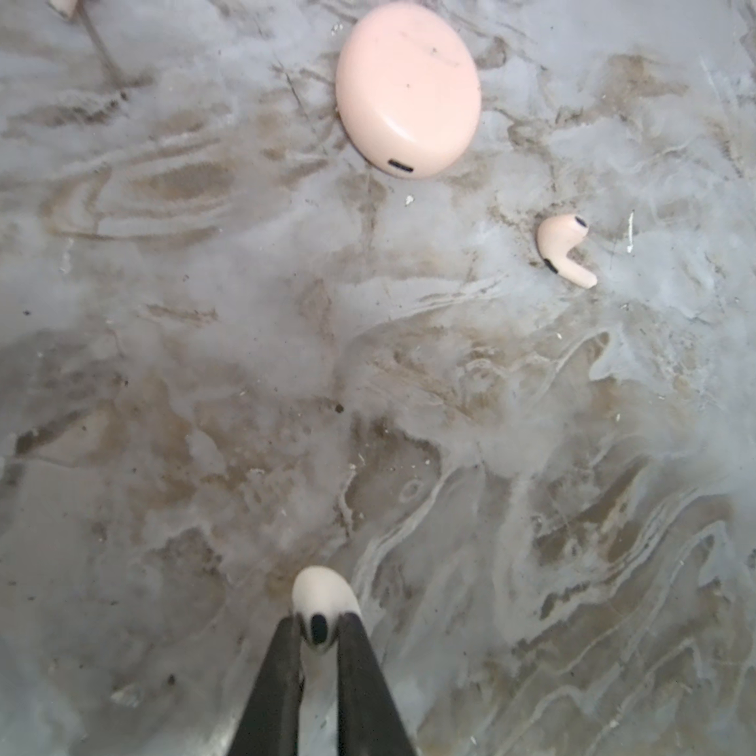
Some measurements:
Suppose a robot must pull the white earbud located at column 563, row 230, not push it, so it ends up further off-centre in the image. Which side of the white earbud located at column 563, row 230 should the gripper hold, left or right?

Right

On a round trip from its current spot to the white earbud located at column 563, row 230 and back, does the gripper's outbound leg head left in the camera view?

No

